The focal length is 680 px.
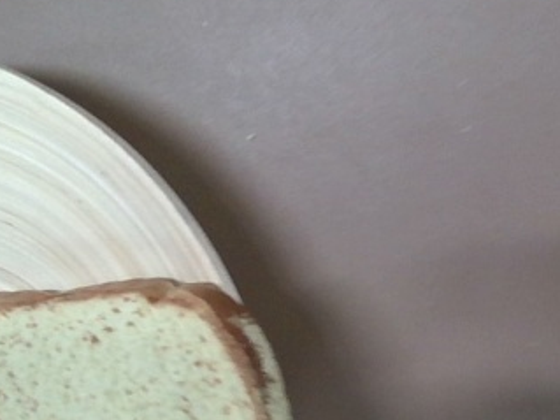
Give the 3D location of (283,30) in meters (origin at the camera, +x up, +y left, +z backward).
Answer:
(0.069, -0.002, -0.270)

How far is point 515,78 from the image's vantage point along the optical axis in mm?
243

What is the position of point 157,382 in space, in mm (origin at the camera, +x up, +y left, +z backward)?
(-60, 42, -240)

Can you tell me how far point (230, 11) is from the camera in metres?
0.276

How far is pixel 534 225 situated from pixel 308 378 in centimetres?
11.0

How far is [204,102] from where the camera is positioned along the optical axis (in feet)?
0.929

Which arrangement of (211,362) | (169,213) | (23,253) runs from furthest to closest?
(23,253), (169,213), (211,362)

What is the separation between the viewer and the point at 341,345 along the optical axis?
27.2 cm

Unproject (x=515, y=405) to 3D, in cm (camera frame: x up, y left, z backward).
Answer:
(-7.6, -9.2, -25.1)

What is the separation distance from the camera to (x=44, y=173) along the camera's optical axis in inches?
10.74

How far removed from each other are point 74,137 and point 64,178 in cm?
1.8

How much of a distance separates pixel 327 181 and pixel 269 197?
0.025 metres

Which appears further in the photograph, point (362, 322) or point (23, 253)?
point (23, 253)

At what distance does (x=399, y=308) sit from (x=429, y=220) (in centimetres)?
3.7

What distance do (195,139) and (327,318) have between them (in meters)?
0.090

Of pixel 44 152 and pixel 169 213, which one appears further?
pixel 44 152

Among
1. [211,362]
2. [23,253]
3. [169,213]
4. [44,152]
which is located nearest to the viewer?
[211,362]

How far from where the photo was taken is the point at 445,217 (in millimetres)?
255

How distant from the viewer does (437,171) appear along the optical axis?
10.03 inches

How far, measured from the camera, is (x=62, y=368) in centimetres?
26.6

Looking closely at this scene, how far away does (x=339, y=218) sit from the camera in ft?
0.881

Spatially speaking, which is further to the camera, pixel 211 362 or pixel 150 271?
pixel 150 271

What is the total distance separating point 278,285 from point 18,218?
10.7 cm
